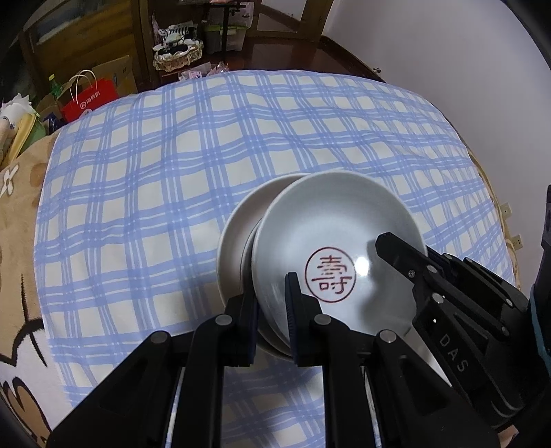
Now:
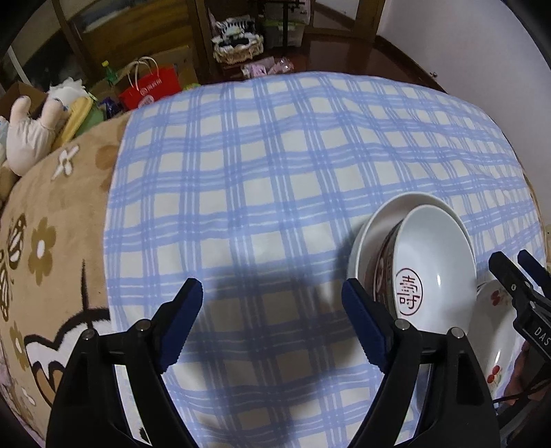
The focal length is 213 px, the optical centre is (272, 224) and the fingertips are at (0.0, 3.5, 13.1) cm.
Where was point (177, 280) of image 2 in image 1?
[85, 285]
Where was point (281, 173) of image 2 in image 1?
[172, 175]
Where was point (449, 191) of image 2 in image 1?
[366, 174]
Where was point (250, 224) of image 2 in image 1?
[142, 227]
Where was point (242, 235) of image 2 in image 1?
[135, 239]
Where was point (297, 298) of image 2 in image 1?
[186, 298]
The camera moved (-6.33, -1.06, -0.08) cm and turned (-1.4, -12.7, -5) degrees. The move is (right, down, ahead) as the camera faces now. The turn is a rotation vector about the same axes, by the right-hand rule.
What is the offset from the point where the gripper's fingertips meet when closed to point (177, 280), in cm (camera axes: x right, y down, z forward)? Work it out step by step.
Same point in image 1: (85, 285)
Lens distortion: too large to triangulate
Depth ≈ 18.0 cm
Right of the camera ≈ -9.0 cm
Down from the camera ≈ 5.2 cm
Offset = (right, down, depth) - fingertips = (-9.0, 5.2, 18.0) - (0.0, 3.5, 13.1) = (-9.0, 1.7, 4.9) cm
Between the fingers? no
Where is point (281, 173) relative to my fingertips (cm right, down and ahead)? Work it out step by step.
Same point in image 1: (172, 175)
Lens distortion: too large to triangulate
Depth ≈ 22.1 cm
Right of the camera = (x - centre x) * depth / focal length = (281 - 272) * 22.1 / 213 = 0.9 cm
Down from the camera = (y - centre y) * depth / focal length = (173 - 224) * 22.1 / 213 = -5.3 cm
Offset = (right, down, depth) - fingertips = (0.9, -5.3, 22.1) - (0.0, 3.5, 13.1) = (0.9, -8.8, 9.0) cm
Between the fingers? no
